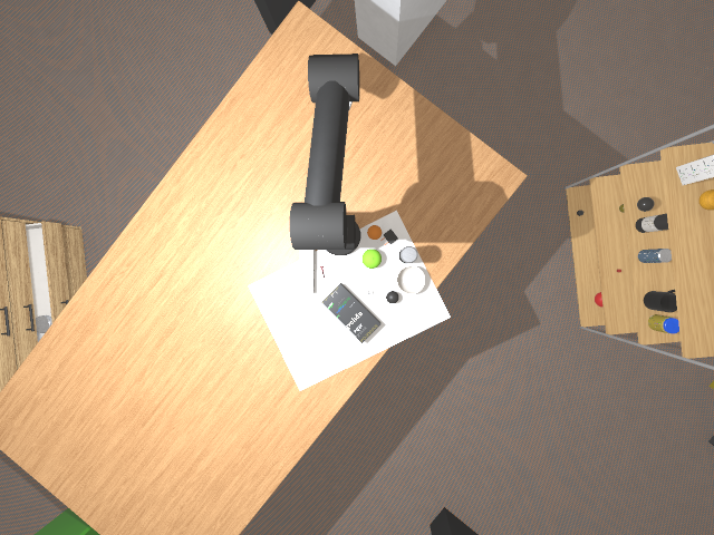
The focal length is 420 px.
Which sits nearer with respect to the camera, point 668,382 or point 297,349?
point 297,349

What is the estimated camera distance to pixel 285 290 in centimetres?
144.9

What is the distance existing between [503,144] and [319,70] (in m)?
1.54

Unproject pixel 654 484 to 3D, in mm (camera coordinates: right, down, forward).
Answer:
(1533, 1119, 2189)

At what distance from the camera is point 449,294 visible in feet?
7.36

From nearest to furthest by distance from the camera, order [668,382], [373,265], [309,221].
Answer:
[309,221], [373,265], [668,382]

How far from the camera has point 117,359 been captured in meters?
1.48

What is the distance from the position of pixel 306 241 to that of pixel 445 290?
57.88 inches

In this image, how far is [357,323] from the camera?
139.6 cm

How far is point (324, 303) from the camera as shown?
1.40 m

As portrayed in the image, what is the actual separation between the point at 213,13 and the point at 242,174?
4.626 feet

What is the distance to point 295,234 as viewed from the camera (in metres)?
0.89

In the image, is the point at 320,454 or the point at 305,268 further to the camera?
the point at 320,454

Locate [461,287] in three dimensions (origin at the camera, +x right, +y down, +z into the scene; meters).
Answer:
(0.550, 0.103, 2.238)

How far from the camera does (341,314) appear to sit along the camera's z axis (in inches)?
55.08

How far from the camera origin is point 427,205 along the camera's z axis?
1.42 metres

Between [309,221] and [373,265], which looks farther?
[373,265]

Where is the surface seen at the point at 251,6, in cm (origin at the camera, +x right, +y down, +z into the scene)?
(-56.9, -141.3, 229.3)

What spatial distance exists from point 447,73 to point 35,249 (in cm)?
227.1

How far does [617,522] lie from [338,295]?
6.674ft

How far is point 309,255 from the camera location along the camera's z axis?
1.41 meters

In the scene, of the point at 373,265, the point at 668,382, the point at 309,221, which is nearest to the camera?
the point at 309,221

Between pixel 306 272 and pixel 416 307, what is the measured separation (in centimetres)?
38.7
